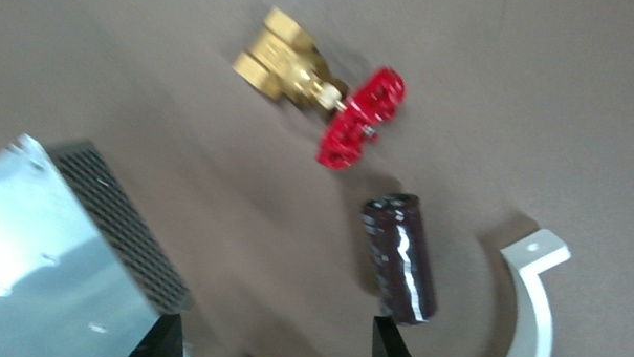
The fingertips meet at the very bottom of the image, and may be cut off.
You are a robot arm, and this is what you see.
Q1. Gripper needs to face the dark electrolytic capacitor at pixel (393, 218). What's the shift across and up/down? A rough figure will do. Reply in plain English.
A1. To center the dark electrolytic capacitor on the tool axis, the gripper moves 5 cm to the right and 5 cm up.

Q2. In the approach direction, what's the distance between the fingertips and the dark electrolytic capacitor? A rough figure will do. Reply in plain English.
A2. The forward offset of the dark electrolytic capacitor from the gripper's fingertips along the approach axis is 4 cm.

